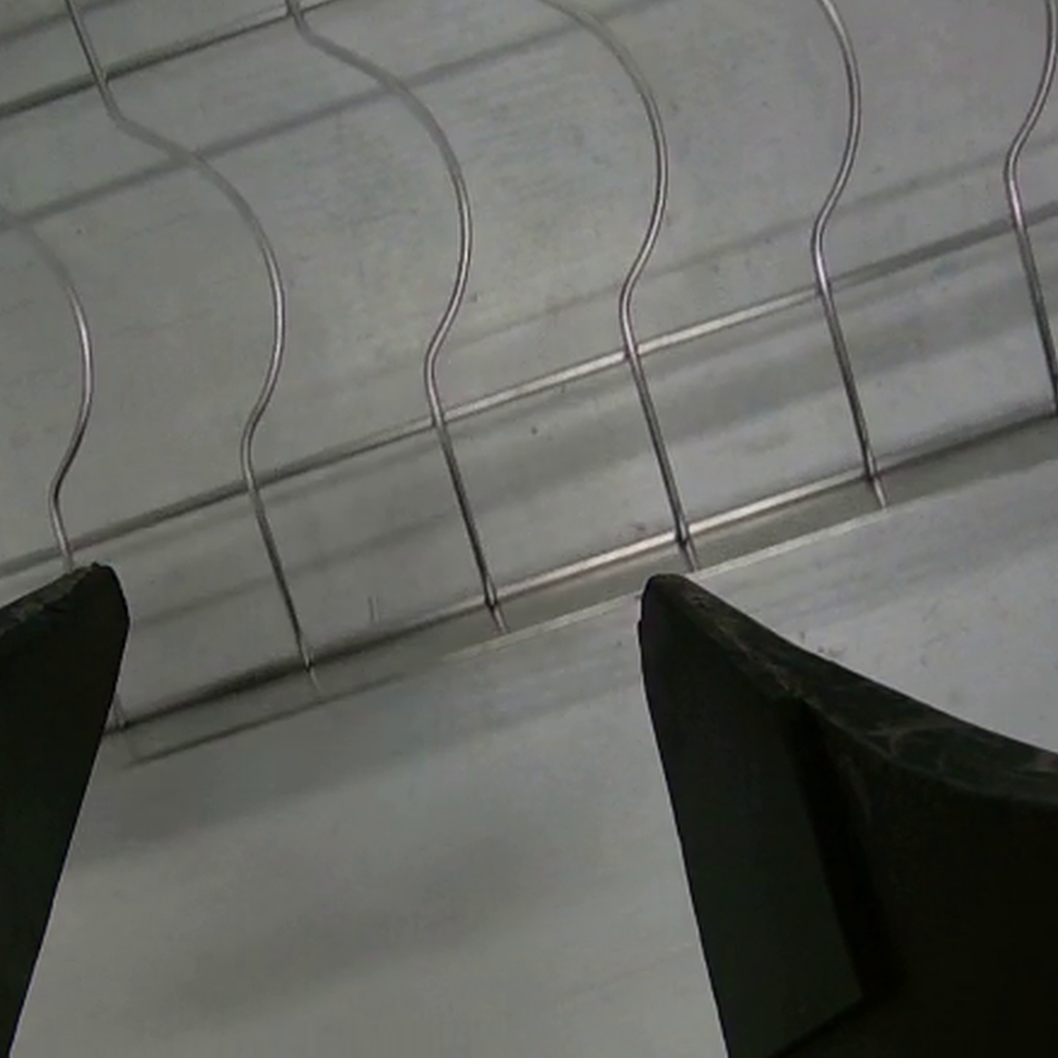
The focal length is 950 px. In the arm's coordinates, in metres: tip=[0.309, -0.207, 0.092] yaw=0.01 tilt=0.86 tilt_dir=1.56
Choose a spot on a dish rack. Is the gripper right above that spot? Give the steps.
Dish rack: at (398, 275)
Spot straight below the gripper: (383, 549)
Offset right in the picture ≈ 0.004 m
Offset up in the picture ≈ 0.065 m
Picture right, in the arm's axes = (cos(yaw), sin(yaw)) = (cos(0.01), sin(0.01)) = (1.000, 0.010)
Picture up, in the arm's axes = (-sin(yaw), cos(yaw)) = (-0.010, 1.000)
Move = offset right × picture right + offset up × picture up = 0.004 × (1.000, 0.010) + 0.065 × (-0.010, 1.000) = (0.003, 0.065) m
Target = tip + move = (0.309, -0.207) + (0.003, 0.065) = (0.312, -0.142) m
Distance to move = √(0.003² + 0.065²) = 0.065 m
Lined up (within 0.02 m)? 0.065 ≥ 0.02, so no
